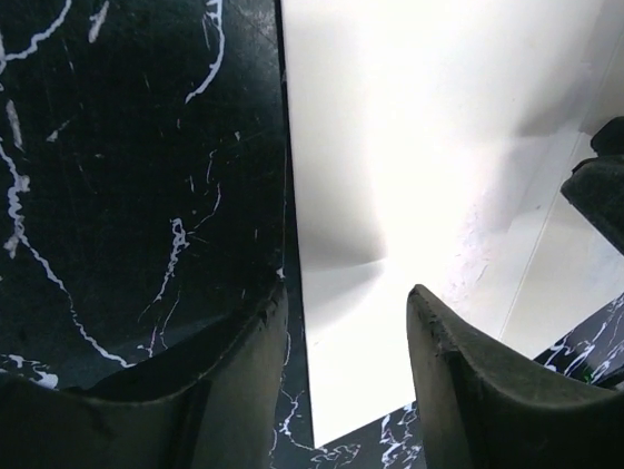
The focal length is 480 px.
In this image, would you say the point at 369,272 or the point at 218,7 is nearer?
the point at 218,7

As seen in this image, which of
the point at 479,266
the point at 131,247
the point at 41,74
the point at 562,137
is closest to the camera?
the point at 41,74

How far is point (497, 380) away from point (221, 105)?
0.076m

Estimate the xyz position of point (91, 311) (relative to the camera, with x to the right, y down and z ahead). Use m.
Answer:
(-0.055, 0.019, 0.126)

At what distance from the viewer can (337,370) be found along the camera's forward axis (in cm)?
20.1

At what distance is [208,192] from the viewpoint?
0.117m

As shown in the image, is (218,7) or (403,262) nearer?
(218,7)

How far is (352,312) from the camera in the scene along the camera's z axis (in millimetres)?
177

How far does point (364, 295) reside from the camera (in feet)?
0.569

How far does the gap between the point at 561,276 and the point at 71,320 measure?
22.0 centimetres

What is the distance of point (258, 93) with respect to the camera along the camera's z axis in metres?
0.106

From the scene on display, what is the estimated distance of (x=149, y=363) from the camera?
3.42 inches

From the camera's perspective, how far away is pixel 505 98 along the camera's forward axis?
0.449 feet

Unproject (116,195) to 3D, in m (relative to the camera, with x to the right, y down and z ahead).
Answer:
(-0.042, -0.008, 0.108)

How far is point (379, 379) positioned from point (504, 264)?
7.8cm

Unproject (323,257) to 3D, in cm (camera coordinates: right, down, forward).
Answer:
(0.4, 0.7, 15.0)

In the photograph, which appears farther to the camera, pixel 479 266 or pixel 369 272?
pixel 479 266

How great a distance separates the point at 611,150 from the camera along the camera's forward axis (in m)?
0.154

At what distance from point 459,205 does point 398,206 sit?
27 mm

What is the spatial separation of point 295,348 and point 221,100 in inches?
4.01

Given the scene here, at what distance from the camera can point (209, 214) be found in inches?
4.80

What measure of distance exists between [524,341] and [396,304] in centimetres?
12.3

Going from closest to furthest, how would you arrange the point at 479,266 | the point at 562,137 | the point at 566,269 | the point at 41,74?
the point at 41,74, the point at 562,137, the point at 479,266, the point at 566,269
